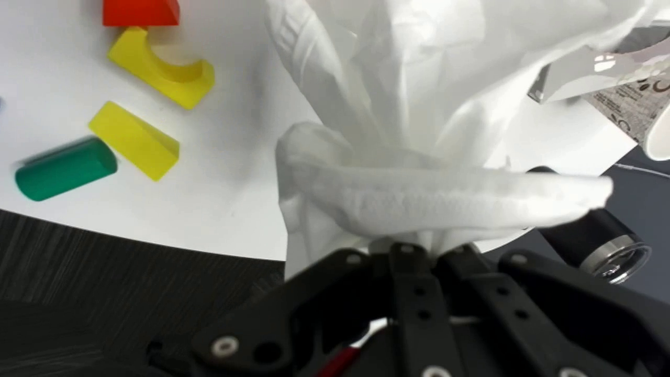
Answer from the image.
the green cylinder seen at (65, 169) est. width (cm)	3.3
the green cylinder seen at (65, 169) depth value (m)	0.290
